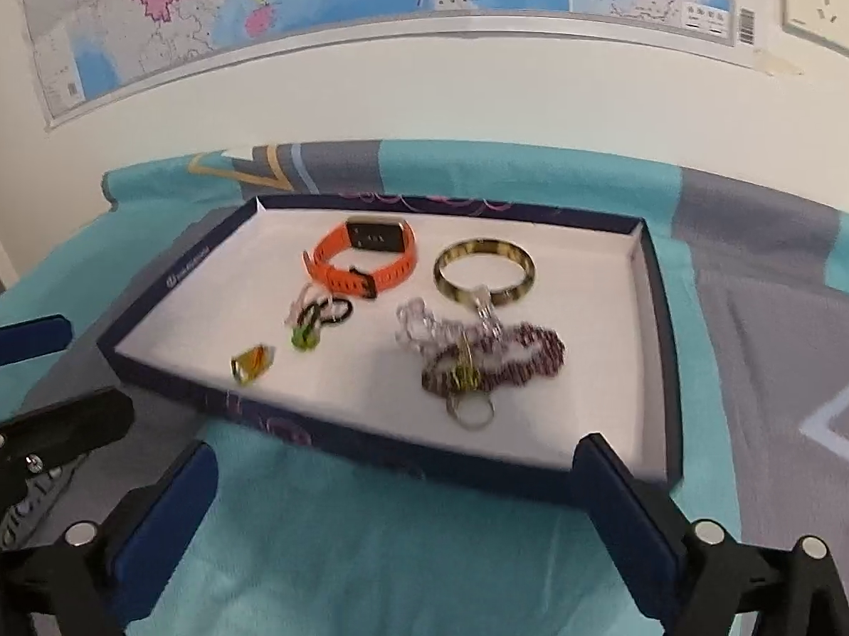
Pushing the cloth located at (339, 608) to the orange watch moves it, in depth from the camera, farther
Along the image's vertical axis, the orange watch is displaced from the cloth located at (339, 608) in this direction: up.
